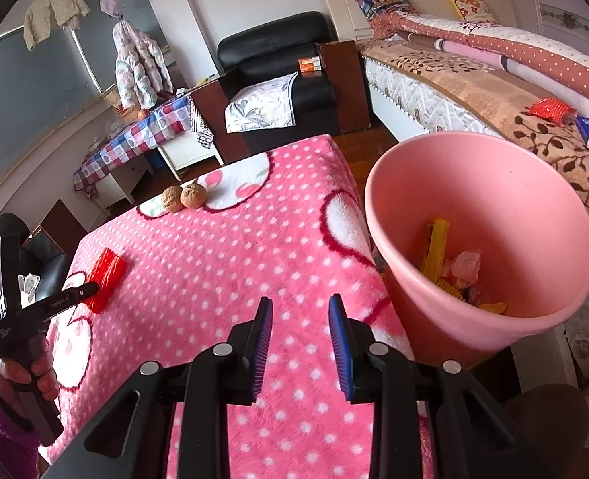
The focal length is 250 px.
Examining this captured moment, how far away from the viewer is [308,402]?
0.423ft

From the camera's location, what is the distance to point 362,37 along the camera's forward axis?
4.110 ft

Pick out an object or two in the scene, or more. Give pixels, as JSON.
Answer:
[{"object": "fuzzy purple sleeve", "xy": [1, 429]}]

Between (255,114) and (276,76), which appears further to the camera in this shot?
(276,76)

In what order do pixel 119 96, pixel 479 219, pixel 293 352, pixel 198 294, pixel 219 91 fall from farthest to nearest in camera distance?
pixel 119 96 → pixel 219 91 → pixel 479 219 → pixel 198 294 → pixel 293 352

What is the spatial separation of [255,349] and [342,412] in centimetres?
8.1

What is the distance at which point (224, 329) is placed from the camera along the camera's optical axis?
0.18 m

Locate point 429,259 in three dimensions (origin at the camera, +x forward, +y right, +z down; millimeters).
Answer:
(298, 181, 27)

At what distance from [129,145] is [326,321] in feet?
5.68

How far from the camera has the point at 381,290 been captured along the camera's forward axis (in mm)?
160

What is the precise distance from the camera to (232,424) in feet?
0.42

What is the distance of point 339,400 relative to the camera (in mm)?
123

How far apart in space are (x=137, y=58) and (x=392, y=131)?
1696mm

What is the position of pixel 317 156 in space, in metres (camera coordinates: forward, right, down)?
(0.294, 0.028, -0.102)

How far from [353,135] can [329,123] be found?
0.16m

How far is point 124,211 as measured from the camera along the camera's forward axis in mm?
1660

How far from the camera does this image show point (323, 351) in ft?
0.49

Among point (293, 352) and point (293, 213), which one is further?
point (293, 213)
